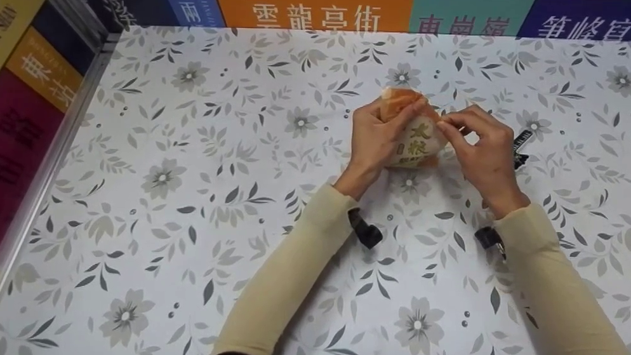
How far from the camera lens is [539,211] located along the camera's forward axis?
408 mm

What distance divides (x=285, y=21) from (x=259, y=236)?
452 millimetres

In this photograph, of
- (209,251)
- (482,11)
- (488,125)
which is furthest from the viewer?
(482,11)

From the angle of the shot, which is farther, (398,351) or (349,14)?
(349,14)

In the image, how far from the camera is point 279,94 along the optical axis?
0.654 m

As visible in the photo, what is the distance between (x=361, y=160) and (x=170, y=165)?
1.158ft

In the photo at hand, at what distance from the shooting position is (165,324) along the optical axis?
0.486 meters

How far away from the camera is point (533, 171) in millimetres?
541

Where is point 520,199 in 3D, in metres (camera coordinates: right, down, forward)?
(0.267, 0.028, 0.417)

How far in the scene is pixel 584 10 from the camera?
60.8 cm

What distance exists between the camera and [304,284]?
16.44 inches

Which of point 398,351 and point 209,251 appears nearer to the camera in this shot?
point 398,351

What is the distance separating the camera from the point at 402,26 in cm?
68.2

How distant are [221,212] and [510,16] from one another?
656 mm

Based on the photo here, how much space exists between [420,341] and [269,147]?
39.2 centimetres

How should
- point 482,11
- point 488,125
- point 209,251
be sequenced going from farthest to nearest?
point 482,11 → point 209,251 → point 488,125

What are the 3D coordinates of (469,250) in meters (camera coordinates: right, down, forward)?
(0.236, 0.112, 0.494)

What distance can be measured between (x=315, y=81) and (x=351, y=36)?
13.7 centimetres

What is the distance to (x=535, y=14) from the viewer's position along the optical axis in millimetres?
629

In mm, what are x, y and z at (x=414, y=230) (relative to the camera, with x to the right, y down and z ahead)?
(156, 83, 514)

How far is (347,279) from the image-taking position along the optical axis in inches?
19.29

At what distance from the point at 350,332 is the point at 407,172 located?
26.8 cm
